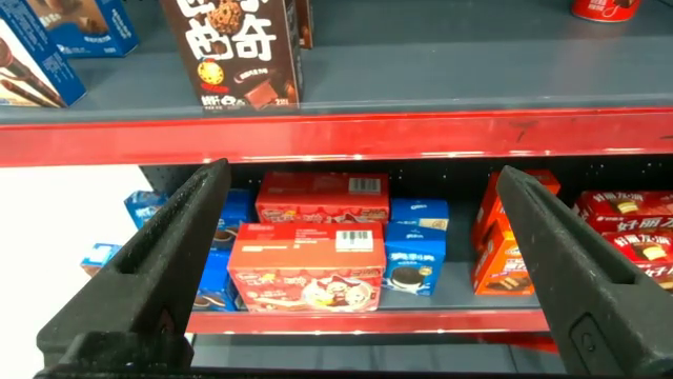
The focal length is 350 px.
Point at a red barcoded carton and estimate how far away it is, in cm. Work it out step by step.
Location: (305, 268)
Endpoints: (228, 266), (384, 266)
Apparent span = 384 − 228 = 156 px
True span ≈ 22.6 cm
Depth = focal length × true span ÷ apparent span = 350 × 22.6 ÷ 156 = 50.7 cm
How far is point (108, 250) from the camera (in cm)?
59.8
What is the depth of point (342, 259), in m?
0.506
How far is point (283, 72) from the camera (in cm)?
27.9
